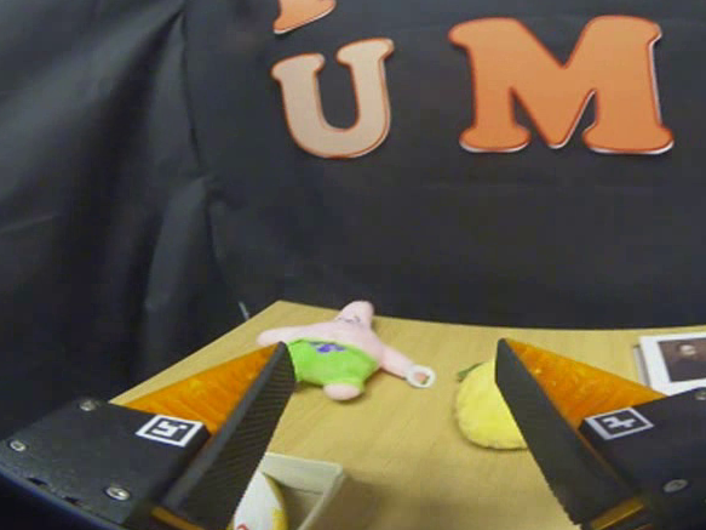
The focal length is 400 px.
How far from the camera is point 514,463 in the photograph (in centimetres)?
39.1

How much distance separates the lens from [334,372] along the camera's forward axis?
54.2 cm

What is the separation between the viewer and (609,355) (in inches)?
20.29

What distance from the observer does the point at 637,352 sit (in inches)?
19.61

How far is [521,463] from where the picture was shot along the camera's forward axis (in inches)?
15.19

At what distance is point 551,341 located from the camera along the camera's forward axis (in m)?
0.595
